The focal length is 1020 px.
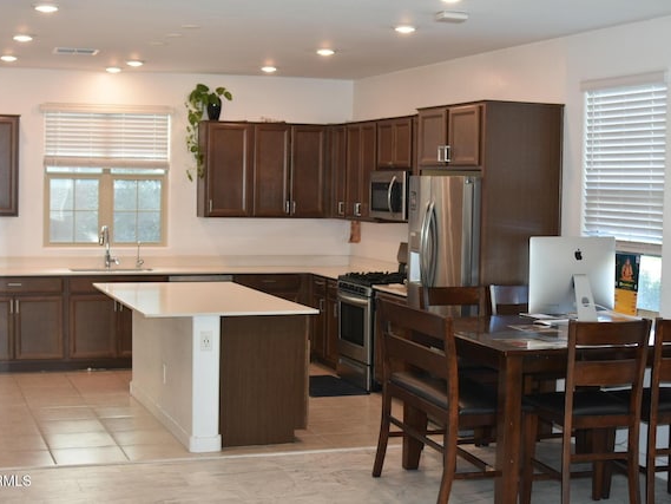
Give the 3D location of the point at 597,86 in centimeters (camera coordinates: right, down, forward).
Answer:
(157, -99, 618)

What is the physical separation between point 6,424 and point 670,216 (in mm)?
4198

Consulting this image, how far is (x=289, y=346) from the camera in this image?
6.08m

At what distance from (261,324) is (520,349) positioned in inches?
76.5

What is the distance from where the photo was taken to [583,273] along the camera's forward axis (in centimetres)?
514

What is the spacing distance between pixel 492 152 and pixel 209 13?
192cm

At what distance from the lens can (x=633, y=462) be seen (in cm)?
468

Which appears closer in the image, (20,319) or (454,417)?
(454,417)

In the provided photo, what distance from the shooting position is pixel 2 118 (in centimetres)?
844

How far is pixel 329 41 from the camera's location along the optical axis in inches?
273

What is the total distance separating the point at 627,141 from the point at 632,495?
2181 mm

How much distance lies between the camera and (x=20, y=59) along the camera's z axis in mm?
8126

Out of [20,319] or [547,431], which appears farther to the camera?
[20,319]

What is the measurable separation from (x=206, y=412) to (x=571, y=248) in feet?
7.39

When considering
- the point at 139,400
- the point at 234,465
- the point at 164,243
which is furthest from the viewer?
the point at 164,243

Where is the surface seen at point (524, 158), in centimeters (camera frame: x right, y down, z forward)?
(119, -59, 645)

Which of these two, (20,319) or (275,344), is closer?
(275,344)

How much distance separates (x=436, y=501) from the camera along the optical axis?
496 cm

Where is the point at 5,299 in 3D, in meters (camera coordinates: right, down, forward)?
(-2.65, 0.38, 8.20)

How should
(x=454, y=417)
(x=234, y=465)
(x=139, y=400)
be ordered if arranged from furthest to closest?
(x=139, y=400) > (x=234, y=465) > (x=454, y=417)

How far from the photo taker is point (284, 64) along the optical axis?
830cm

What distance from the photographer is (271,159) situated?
9017 millimetres

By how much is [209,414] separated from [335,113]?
4323 mm
